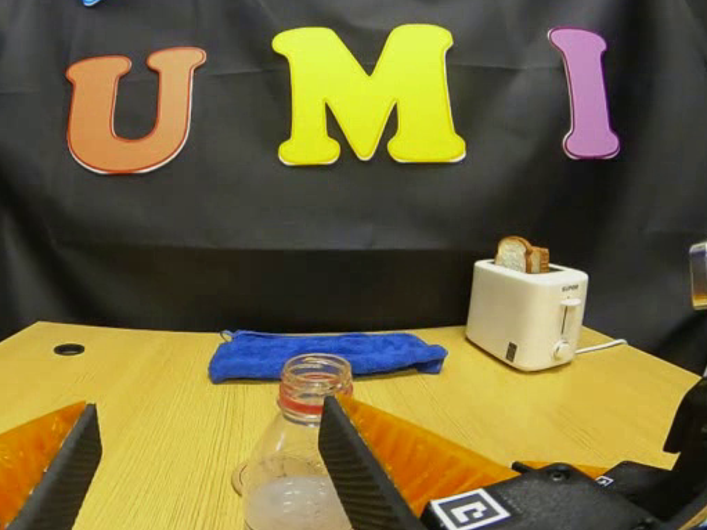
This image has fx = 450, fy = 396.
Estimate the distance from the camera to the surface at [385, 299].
Approximately 78.0 cm
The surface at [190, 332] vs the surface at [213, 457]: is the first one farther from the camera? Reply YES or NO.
YES
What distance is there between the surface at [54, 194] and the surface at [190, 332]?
Approximately 39.3 cm
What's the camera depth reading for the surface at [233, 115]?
Approximately 70.8 cm
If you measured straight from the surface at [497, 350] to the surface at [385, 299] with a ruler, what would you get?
Approximately 22.8 cm
